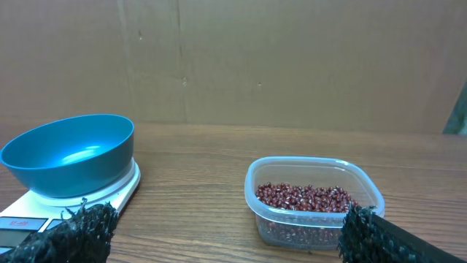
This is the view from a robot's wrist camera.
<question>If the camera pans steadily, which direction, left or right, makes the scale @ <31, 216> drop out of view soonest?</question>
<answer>right</answer>
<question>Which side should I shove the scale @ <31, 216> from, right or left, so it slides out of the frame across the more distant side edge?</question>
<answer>left</answer>
